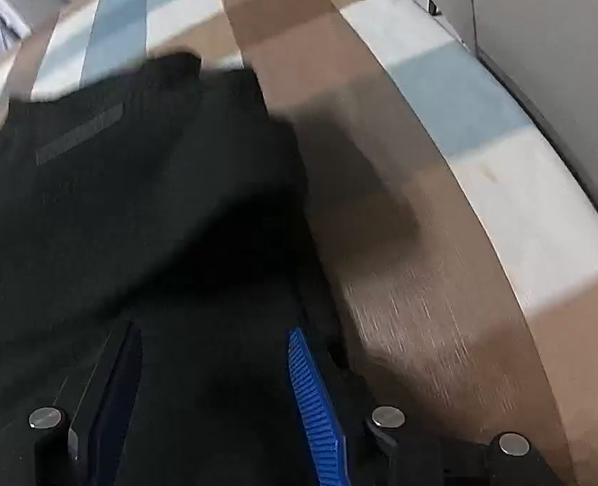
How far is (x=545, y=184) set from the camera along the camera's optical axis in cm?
14.4

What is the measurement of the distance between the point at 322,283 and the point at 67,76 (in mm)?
309

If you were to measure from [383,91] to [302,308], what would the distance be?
0.109m

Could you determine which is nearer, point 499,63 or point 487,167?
point 487,167

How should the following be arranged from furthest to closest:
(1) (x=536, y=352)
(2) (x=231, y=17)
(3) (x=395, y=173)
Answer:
(2) (x=231, y=17)
(3) (x=395, y=173)
(1) (x=536, y=352)

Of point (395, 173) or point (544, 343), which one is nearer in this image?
point (544, 343)

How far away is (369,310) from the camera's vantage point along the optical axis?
0.478 ft

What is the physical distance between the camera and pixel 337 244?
16.2cm

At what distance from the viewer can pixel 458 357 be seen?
0.129 metres

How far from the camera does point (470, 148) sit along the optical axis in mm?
162

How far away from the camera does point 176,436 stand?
0.136 meters

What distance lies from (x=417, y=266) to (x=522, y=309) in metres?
0.040

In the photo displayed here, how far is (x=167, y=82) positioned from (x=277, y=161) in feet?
0.352

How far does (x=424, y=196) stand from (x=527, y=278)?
50mm

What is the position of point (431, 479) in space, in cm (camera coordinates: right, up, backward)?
(2.5, -4.0, -6.5)

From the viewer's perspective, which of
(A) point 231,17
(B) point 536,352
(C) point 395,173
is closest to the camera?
(B) point 536,352

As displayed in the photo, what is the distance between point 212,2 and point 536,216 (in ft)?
0.897

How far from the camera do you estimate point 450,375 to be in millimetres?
127

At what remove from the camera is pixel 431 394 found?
0.126 m

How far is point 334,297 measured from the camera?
0.499ft

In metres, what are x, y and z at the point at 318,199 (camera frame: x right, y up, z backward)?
(0.008, 0.017, -0.174)

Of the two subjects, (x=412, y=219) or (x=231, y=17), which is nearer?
(x=412, y=219)

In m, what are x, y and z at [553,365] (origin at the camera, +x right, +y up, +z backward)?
(0.082, -0.038, -0.116)
